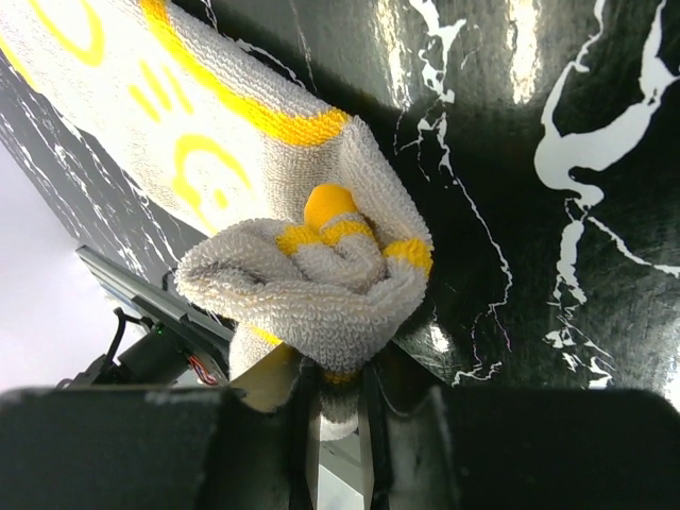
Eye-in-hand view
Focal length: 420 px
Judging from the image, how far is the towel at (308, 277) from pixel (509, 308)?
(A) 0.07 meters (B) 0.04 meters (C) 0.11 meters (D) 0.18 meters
A

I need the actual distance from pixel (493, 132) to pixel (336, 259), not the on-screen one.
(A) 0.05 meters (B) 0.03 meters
A

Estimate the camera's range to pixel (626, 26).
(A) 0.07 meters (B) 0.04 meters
A

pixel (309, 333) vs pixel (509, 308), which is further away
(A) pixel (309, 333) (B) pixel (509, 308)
B

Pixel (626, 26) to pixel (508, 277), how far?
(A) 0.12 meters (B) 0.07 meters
B

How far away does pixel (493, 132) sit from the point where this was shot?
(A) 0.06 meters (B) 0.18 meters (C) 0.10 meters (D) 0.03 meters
C

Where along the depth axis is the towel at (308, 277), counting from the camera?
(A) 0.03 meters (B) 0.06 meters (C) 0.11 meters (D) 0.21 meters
C

